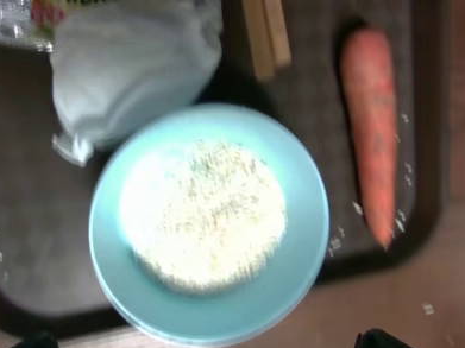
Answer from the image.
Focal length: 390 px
**Question:** If the carrot at x=366, y=73 were packed so it is in the same image column as the rice at x=217, y=227, would that mean pushing it right?
**Answer:** No

**Question:** From which side of the photo should a sideways-moving cover start so that the rice at x=217, y=227 stays visible longer than the carrot at x=366, y=73, right or left?
**Answer:** Right

**Question:** Suppose the brown tray at x=10, y=191 gets bumped leftward in the photo. Does that move it toward the centre?
**Answer:** No

